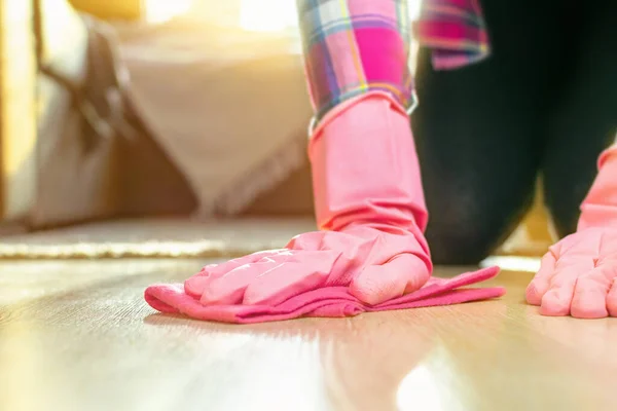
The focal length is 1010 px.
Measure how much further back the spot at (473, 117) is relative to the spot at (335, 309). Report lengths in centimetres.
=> 52.6
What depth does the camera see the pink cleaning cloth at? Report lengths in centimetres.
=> 78.3
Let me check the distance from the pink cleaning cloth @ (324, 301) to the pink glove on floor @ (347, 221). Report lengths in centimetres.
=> 11.6
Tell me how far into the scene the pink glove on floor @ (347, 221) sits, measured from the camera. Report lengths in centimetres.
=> 87.9
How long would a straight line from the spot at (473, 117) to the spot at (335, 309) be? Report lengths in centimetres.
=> 59.2
